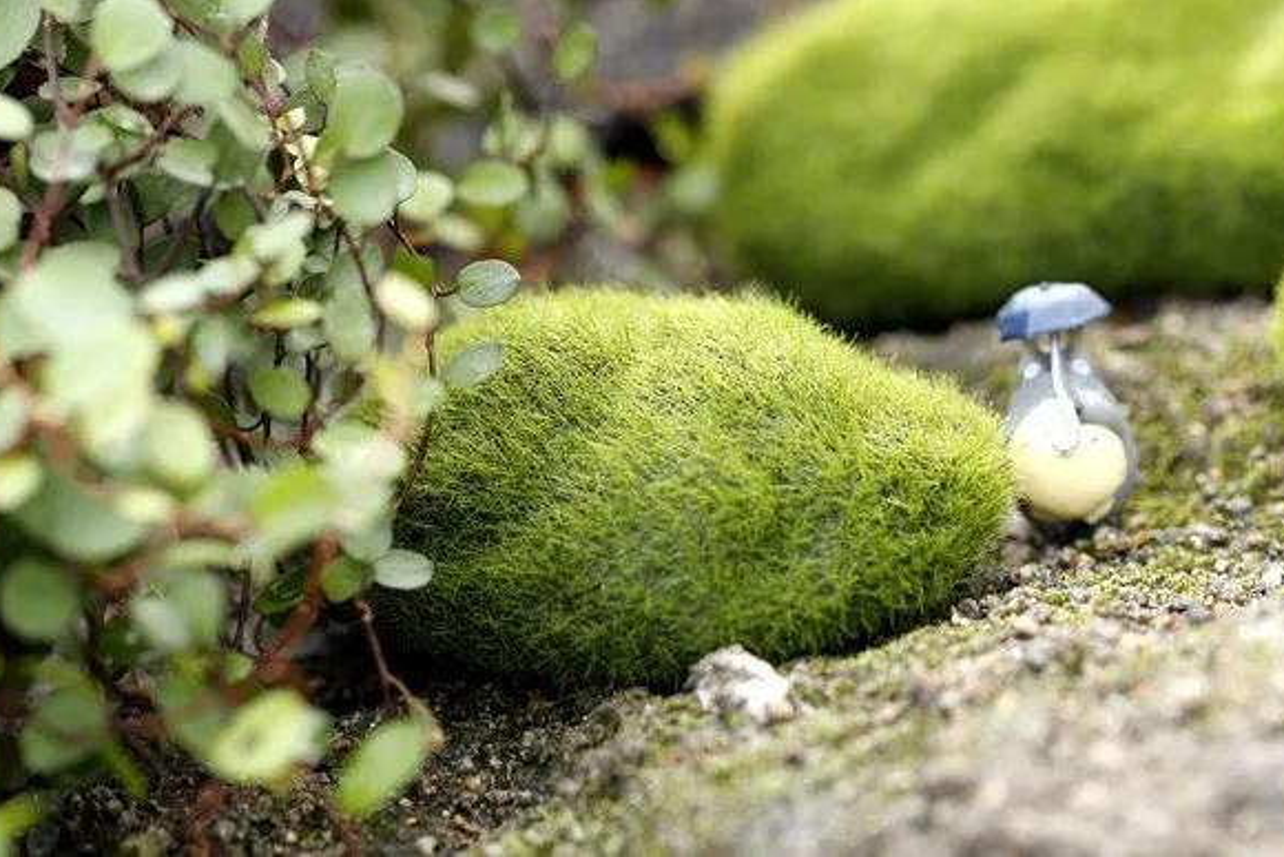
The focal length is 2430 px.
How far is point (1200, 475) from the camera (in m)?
0.275
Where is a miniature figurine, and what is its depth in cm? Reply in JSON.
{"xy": [1063, 415], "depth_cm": 26.1}
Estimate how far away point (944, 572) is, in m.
0.246
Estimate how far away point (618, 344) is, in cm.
25.5
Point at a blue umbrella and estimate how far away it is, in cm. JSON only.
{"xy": [1050, 311], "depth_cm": 26.2}
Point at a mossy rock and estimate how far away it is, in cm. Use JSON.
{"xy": [1077, 114], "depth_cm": 32.6}
